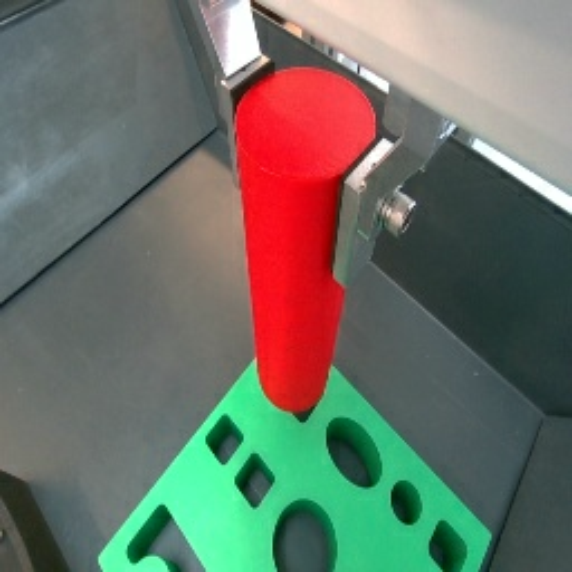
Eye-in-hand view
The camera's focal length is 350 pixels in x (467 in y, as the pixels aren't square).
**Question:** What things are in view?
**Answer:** A red cylinder held between two gripper fingers, and a green board with cut-out holes on a dark grey surface.

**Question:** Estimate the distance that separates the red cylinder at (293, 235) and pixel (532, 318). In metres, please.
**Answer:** 0.317

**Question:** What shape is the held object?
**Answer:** It is a long cylinder with a round, flat top.

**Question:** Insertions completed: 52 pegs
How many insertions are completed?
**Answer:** 52 pegs

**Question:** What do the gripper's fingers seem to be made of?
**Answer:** They seem to be made of metal.

